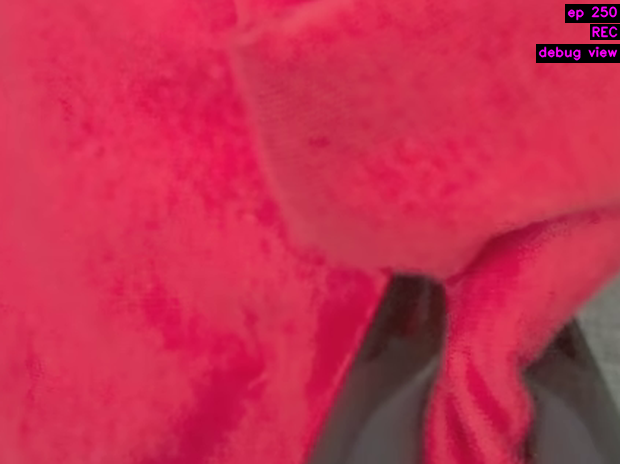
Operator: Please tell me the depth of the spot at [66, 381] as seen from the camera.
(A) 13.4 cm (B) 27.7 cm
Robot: A
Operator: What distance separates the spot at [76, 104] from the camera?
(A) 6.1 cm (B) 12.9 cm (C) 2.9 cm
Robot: B
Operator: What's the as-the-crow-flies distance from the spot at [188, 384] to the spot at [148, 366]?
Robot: 0.8 cm.
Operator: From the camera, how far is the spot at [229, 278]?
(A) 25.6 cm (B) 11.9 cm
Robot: B
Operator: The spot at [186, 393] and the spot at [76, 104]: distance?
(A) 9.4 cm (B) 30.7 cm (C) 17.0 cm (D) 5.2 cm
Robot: D
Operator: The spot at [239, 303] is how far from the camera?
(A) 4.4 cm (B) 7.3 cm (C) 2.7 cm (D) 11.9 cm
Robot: D
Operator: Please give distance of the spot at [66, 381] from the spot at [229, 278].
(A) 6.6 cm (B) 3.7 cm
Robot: B
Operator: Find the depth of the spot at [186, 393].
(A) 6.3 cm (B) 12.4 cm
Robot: B
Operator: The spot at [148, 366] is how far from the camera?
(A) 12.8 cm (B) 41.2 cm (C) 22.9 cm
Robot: A
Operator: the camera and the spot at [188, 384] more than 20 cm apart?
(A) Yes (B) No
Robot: B
